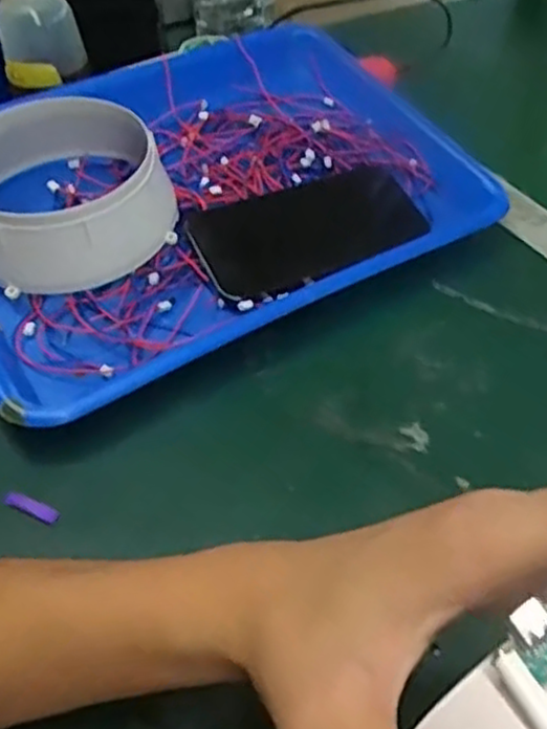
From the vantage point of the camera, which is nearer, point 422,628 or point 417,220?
point 422,628

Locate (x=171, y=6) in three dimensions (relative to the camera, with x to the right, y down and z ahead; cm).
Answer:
(-10.1, -35.1, 73.7)

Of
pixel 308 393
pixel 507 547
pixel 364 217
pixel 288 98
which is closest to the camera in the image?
pixel 507 547

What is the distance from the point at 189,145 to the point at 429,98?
59.6 centimetres

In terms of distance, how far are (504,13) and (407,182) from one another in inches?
22.12

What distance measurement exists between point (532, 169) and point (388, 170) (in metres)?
0.639

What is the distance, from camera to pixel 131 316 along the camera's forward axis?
43.3 cm

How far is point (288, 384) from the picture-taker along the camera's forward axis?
1.341ft

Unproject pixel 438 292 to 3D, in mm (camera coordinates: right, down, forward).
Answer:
(98, -43, 449)

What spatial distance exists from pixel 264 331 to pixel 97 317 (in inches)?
3.78

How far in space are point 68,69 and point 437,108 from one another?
2.003 feet

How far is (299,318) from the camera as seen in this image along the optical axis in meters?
0.423

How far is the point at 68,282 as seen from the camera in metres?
0.433

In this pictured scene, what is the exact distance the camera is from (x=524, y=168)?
106.5cm

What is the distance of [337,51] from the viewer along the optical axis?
1.884 feet

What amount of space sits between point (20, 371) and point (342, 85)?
0.320 m

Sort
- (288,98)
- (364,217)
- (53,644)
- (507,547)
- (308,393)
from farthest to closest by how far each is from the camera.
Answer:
(288,98) > (364,217) > (308,393) > (53,644) > (507,547)

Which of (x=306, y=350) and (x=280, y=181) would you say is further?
(x=280, y=181)

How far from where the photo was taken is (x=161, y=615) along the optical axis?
9.65 inches

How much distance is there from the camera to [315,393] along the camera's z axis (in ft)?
1.343

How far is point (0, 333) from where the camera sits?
1.355 feet

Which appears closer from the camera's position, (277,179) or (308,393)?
(308,393)

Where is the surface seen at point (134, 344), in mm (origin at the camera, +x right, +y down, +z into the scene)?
(-75, -11, 422)
